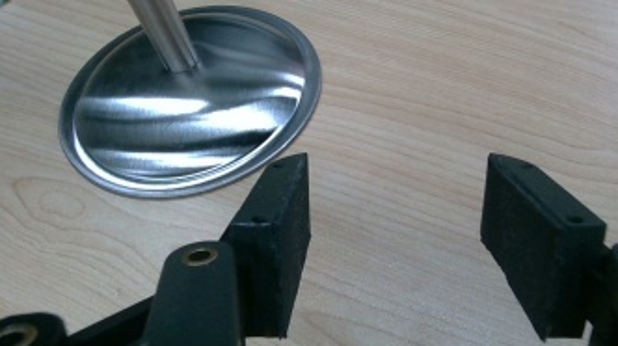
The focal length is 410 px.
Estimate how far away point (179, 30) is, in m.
0.20
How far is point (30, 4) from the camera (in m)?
0.29
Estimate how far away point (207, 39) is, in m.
0.25
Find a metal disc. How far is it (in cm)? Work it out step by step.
Pixel: (166, 134)
Endpoints: (64, 146), (317, 58)
Apparent size = sqrt((317 - 64)**2 + (146 - 58)**2) = 268 px
True size ~ 14.3 cm
Depth = focal length * true size / apparent size = 410 * 14.3 / 268 = 21.9 cm
